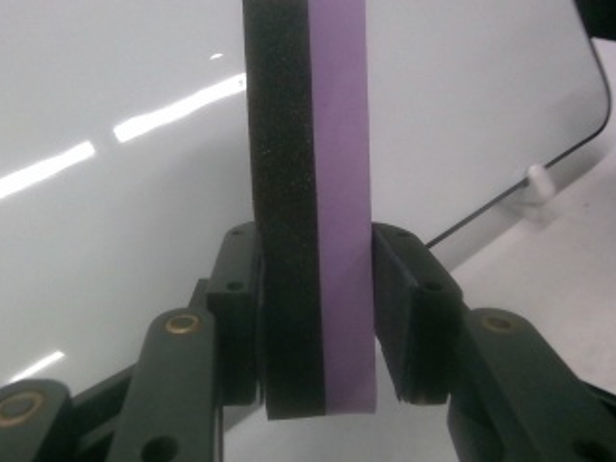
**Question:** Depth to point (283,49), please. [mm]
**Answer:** 84 mm.

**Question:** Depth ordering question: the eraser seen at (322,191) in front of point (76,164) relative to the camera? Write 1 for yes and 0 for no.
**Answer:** 1

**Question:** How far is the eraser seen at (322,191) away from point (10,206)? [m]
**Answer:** 0.13 m.

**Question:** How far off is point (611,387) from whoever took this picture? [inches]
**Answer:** 8 in.

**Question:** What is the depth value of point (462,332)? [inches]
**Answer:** 3 in.

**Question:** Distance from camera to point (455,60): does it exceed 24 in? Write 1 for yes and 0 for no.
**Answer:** 0

